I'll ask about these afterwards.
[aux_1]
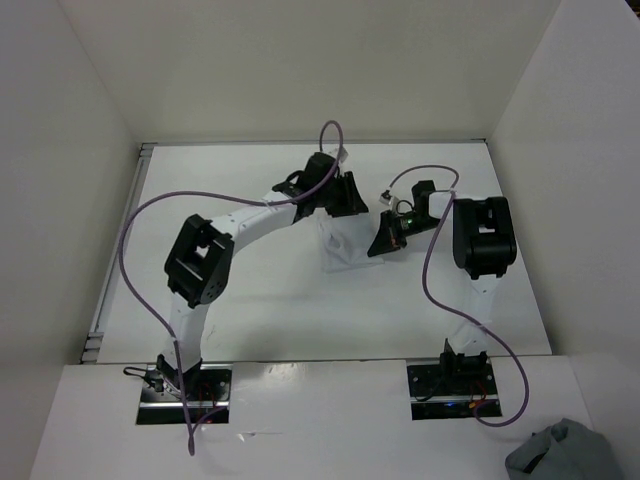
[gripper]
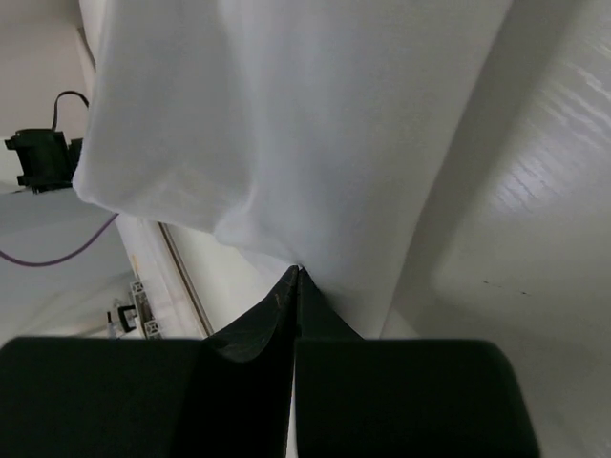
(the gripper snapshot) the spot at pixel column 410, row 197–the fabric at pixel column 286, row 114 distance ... 0.060 metres
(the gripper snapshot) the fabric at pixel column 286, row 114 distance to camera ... 0.142 metres
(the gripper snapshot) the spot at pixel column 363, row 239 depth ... 0.124 metres
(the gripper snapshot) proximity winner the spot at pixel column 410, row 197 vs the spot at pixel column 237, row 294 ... the spot at pixel column 410, row 197
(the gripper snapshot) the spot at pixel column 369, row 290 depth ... 0.131 metres
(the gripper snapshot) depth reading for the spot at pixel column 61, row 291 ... 2.645 metres
